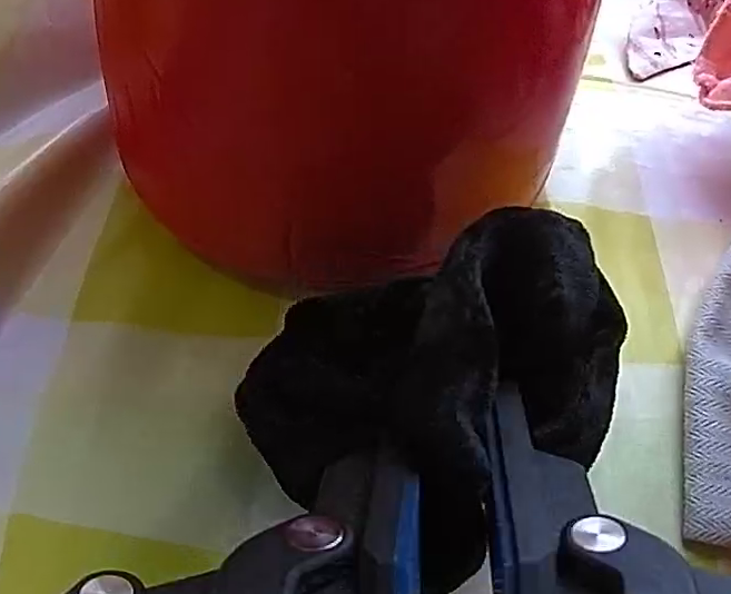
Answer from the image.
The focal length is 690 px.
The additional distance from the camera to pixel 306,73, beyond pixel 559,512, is 4.1 cm.
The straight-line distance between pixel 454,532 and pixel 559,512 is 2.8 cm.
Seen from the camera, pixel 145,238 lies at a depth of 18.8 cm.
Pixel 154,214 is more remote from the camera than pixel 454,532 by 7.3 cm.
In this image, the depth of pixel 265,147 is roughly 14.1 cm.
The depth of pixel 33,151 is 18.4 cm.
